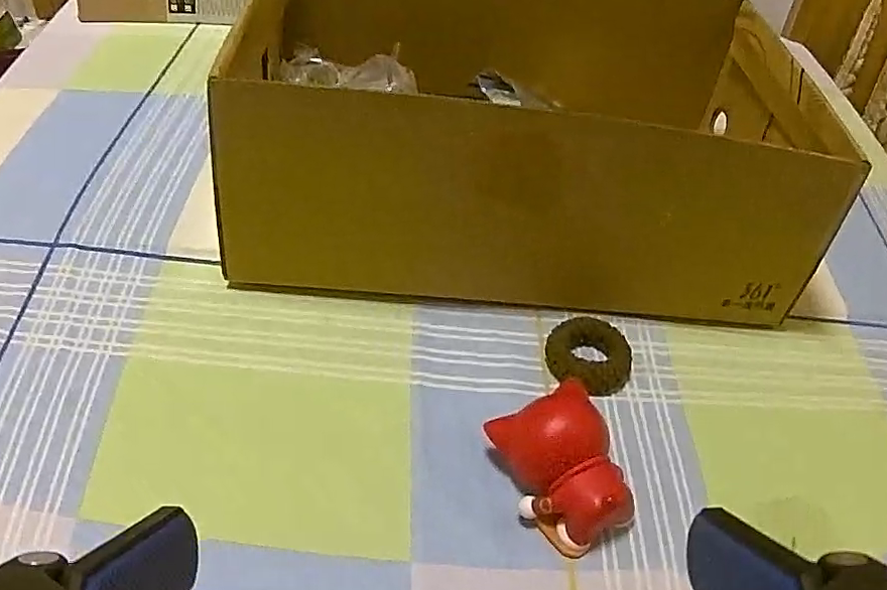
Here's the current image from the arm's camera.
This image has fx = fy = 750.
Roughly how long would you say the little red toy at pixel column 556, row 441 is, in millimeters? Answer in JSON. -> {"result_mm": 67}
How wide is the little red toy at pixel column 556, row 441, so I know how far to open the claw, in millimeters? Answer in JSON. -> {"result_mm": 40}
Depth of the little red toy at pixel column 556, row 441 from the viewer, in millimeters? Answer in JSON. -> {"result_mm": 317}
How far off is the cardboard box at pixel column 613, row 200 from the little red toy at pixel column 556, row 441, in millimeters? Answer in JSON. -> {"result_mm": 125}
